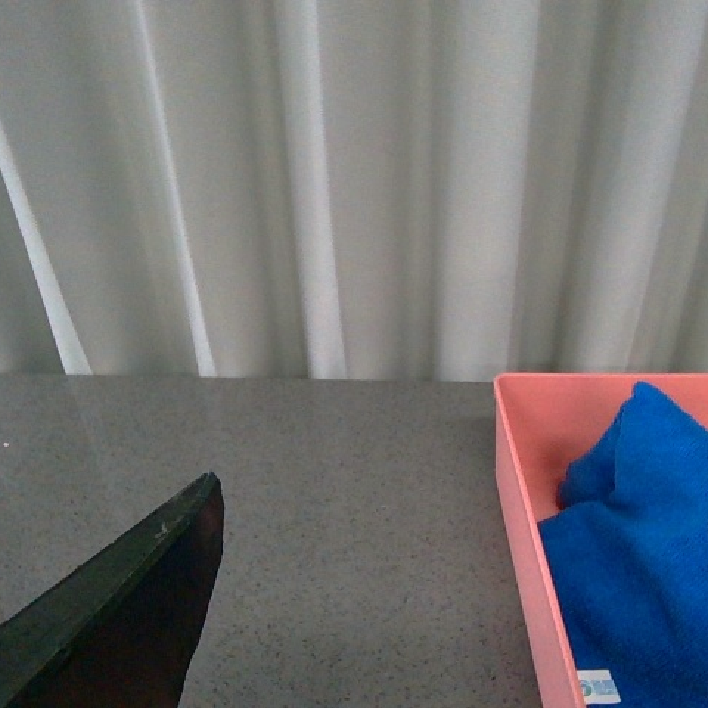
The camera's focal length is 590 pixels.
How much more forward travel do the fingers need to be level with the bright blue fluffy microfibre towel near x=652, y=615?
15.9 centimetres ahead.
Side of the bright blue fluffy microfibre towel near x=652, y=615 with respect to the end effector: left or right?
For the bright blue fluffy microfibre towel near x=652, y=615, it's right.
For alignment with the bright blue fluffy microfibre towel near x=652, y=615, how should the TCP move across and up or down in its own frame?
The alignment correction needed for the bright blue fluffy microfibre towel near x=652, y=615 in the end effector's frame is 14.2 centimetres to the right and 24.8 centimetres down.
